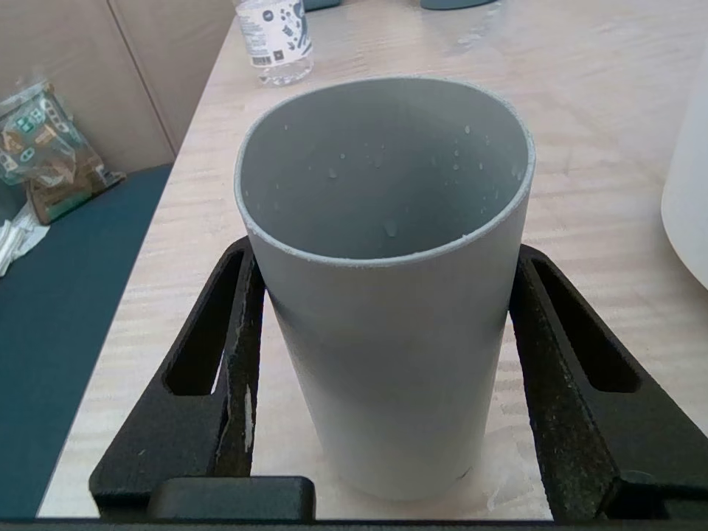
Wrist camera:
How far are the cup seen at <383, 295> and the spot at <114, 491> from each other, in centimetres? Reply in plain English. Straight-line distance, the cup seen at <383, 295> to the spot at <114, 491>: 5.0 centimeters.
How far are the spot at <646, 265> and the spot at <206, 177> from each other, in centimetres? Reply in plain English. Straight-line distance, the spot at <646, 265> to the spot at <206, 177>: 30.6 centimeters.
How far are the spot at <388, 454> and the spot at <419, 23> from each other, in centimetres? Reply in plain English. Straight-line distance, the spot at <388, 454> to the spot at <419, 23>: 61.7 centimeters.
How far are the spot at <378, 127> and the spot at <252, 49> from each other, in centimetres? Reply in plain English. Straight-line distance, the spot at <378, 127> to the spot at <252, 49>: 43.2 centimeters.
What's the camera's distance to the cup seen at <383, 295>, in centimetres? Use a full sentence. The camera's distance to the cup seen at <383, 295> comes out to 8.5 centimeters.
